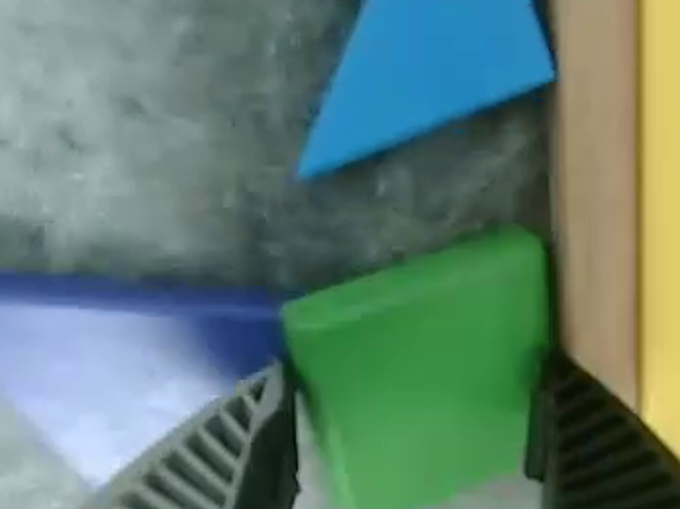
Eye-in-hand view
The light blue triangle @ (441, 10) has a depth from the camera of 0.102 metres.
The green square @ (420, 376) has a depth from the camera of 0.113 metres.
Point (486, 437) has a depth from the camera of 0.119 metres.
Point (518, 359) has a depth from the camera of 0.116 metres.
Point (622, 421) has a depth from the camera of 0.105 metres.
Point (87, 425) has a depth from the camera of 0.121 metres.
